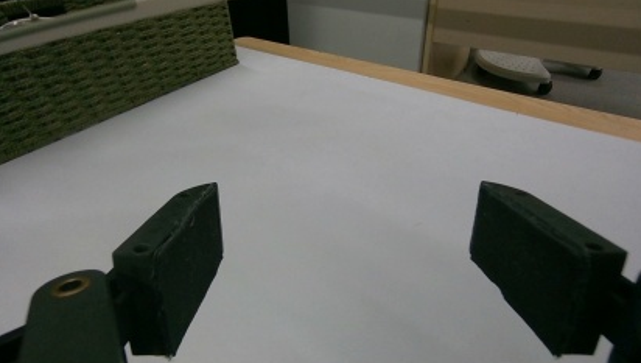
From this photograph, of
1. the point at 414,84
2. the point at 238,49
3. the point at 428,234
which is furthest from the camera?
the point at 238,49

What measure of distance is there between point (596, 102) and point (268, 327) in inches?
76.07

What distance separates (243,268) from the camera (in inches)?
9.68

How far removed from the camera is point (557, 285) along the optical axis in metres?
0.069

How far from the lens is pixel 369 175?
12.58 inches

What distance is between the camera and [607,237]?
24.4 cm

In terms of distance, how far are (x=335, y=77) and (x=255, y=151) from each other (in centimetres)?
20.8

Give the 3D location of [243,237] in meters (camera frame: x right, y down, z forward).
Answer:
(-0.061, 0.045, 0.269)

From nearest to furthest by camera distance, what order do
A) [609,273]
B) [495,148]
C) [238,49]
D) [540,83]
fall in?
[609,273]
[495,148]
[238,49]
[540,83]

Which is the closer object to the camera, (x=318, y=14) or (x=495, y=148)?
(x=495, y=148)

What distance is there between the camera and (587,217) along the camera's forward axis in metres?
0.261

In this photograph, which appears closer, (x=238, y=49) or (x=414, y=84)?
(x=414, y=84)

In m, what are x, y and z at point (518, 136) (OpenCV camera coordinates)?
(0.206, -0.047, 0.351)

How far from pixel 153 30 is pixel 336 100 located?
0.861ft

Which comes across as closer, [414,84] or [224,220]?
[224,220]

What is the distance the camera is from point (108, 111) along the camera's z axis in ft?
1.441

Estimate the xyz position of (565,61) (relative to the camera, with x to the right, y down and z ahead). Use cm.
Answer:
(87.1, -42.6, 119.6)

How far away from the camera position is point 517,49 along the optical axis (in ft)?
4.181

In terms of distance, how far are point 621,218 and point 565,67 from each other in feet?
6.497

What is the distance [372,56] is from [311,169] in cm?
145.5

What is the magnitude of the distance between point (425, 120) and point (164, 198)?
0.289 metres

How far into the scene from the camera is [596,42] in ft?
3.664

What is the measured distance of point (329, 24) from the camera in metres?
1.677
